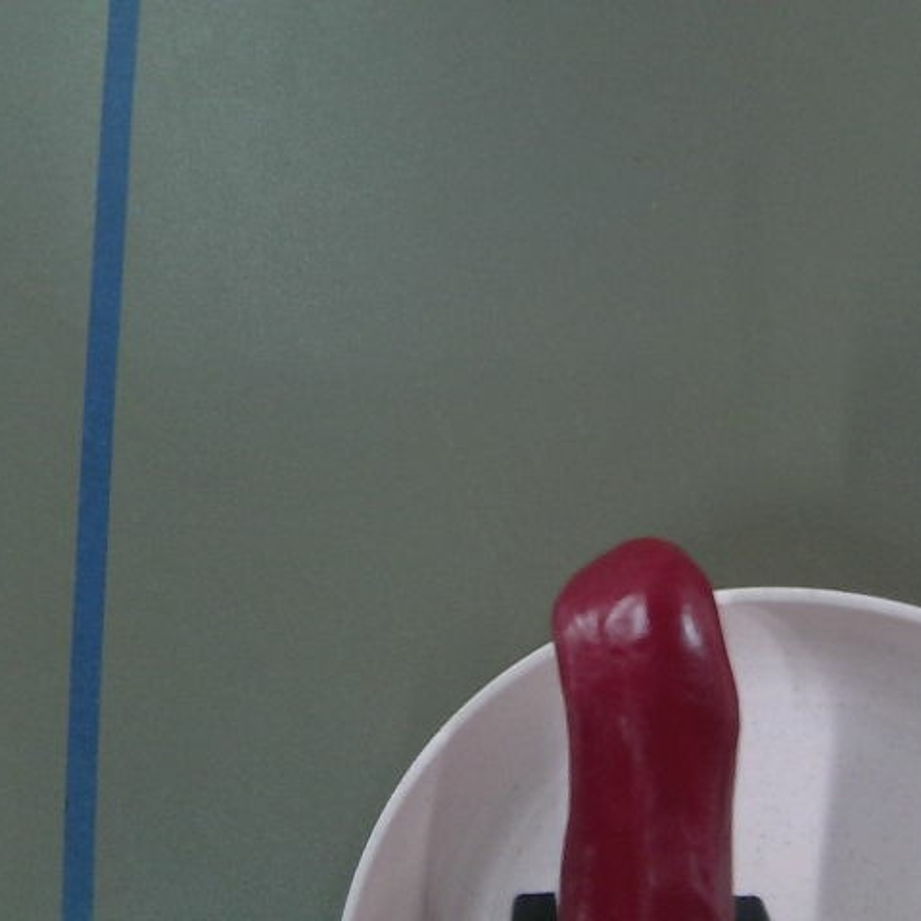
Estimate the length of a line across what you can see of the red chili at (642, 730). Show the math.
Real size ≈ 2.7 cm
Opposite edges: (569, 732), (737, 729)
Size in pixels = √((737 - 569)² + (732 - 729)²) = 168 px
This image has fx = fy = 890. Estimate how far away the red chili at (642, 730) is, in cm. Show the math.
Depth = focal length × real size / size in pixels = 890 × 2.7 / 168 = 14.3 cm
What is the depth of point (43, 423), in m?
0.265
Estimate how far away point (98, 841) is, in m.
0.255
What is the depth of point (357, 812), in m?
0.237
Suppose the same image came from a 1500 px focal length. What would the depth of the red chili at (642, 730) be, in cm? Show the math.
Depth = focal length × real size / size in pixels = 1500 × 2.7 / 168 = 24.1 cm
